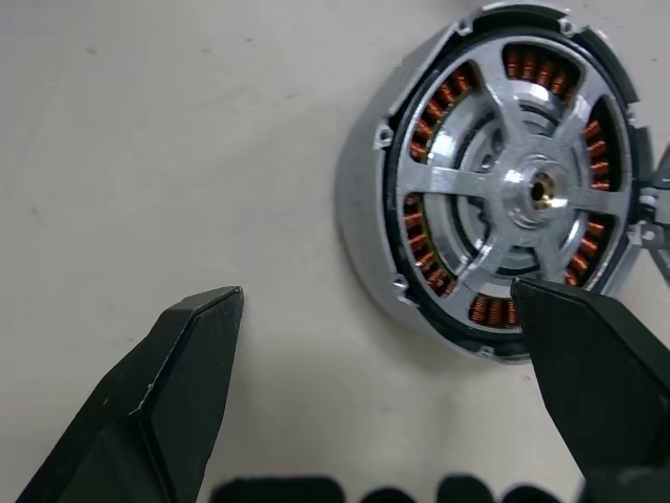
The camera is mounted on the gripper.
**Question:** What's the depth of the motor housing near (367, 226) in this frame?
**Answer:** 4 in.

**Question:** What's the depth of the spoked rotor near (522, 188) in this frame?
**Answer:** 4 in.

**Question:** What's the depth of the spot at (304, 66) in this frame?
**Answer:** 5 in.

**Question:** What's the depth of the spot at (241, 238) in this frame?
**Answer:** 4 in.

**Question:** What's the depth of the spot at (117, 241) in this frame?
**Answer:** 4 in.

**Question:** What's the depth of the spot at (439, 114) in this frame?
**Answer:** 4 in.

